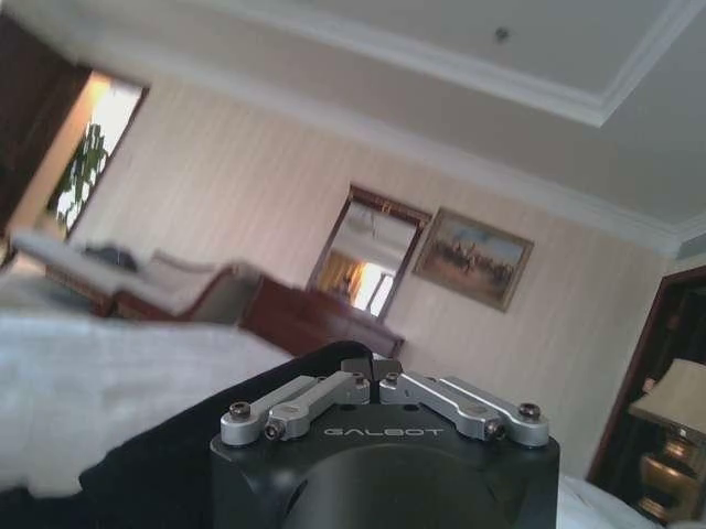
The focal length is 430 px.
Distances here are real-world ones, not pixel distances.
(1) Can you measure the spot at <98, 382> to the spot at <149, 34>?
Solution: Roughly 4.42 m.
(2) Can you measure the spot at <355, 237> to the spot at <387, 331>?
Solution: Roughly 0.94 m.
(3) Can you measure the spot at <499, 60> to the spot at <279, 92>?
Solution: Roughly 2.07 m.
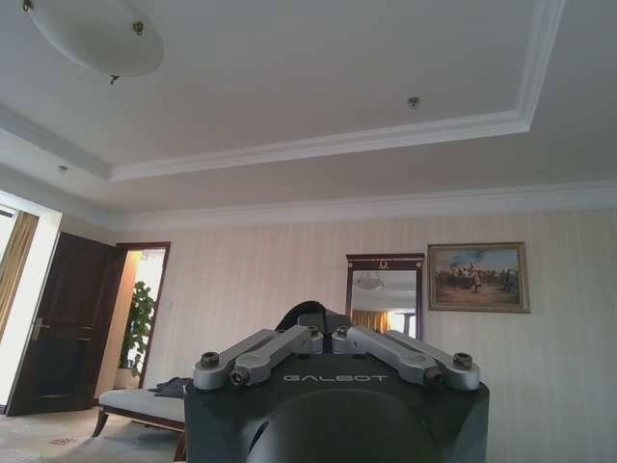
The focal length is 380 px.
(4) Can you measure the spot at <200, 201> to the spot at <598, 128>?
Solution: Roughly 3.65 m.
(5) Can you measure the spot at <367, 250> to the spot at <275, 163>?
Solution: Roughly 1.25 m.
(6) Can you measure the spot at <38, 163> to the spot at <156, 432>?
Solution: Roughly 2.92 m.
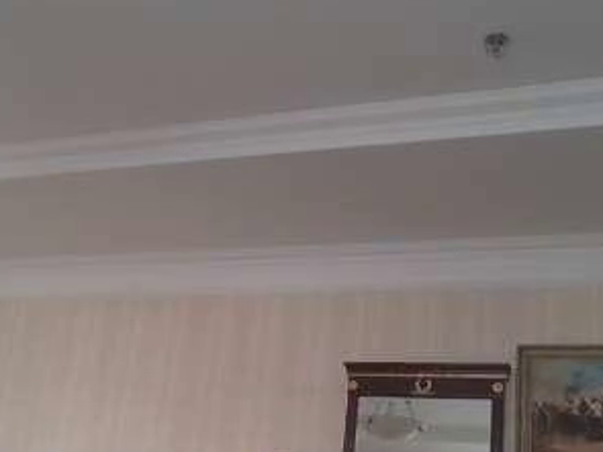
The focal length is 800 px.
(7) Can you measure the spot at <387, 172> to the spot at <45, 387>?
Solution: Roughly 2.28 m.
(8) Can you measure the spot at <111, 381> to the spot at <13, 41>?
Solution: Roughly 1.94 m.
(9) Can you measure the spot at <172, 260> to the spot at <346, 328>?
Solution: Roughly 1.07 m.
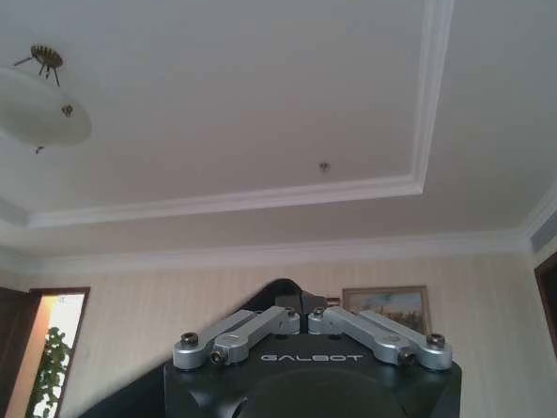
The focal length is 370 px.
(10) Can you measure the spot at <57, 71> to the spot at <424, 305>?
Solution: Roughly 3.36 m.
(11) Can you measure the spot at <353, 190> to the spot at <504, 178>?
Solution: Roughly 1.09 m.
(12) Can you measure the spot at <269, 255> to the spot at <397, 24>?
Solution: Roughly 2.79 m.
